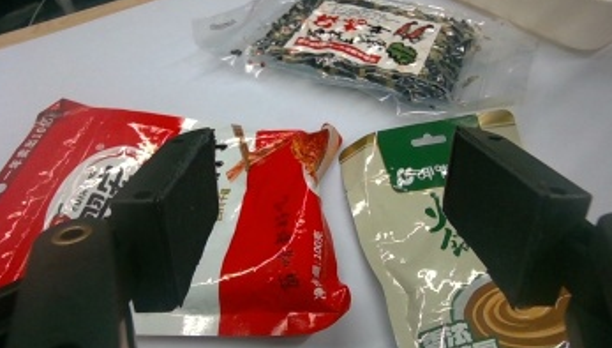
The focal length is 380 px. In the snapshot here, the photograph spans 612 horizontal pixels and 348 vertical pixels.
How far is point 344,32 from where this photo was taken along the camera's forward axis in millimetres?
346

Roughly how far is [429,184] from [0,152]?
300mm

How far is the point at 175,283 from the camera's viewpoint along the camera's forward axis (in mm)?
80

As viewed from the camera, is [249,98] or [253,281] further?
[249,98]

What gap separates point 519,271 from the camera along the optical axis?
80 mm

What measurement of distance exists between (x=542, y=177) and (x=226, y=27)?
0.329 m

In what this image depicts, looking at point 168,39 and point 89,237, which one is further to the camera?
point 168,39

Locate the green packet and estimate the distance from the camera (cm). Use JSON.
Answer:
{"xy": [411, 225], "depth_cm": 22.8}

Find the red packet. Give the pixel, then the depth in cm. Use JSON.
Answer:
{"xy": [279, 242], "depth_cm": 19.5}

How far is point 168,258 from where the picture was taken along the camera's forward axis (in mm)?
78

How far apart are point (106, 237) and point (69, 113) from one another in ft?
0.808

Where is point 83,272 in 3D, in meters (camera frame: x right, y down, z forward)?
(-0.037, 0.016, 0.063)

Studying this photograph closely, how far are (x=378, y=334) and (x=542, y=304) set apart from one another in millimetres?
120

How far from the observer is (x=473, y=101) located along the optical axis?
284mm

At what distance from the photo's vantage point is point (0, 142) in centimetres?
28.0

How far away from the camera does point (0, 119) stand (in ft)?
0.972

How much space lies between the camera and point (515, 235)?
81 mm

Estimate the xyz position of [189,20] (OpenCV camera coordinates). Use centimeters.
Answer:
(-12.2, -16.1, 39.7)

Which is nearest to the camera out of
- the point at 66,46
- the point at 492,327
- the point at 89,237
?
the point at 89,237
